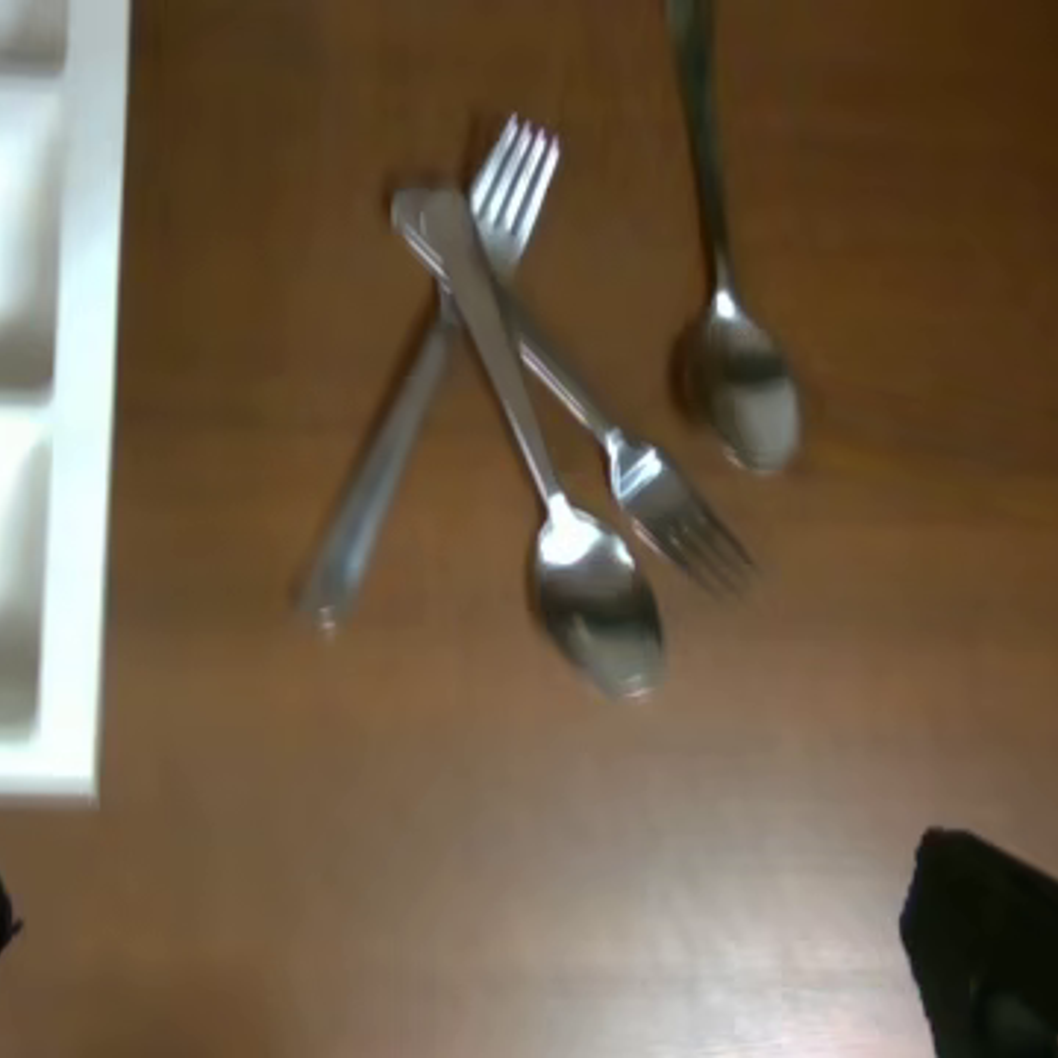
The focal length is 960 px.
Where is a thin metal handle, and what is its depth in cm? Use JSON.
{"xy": [339, 571], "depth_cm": 34.7}
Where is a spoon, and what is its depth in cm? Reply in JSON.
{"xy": [592, 592], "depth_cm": 35.5}
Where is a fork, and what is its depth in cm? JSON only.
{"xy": [521, 163], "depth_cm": 35.7}
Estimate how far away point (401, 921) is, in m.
0.346
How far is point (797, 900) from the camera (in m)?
0.362
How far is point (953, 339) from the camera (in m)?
0.375
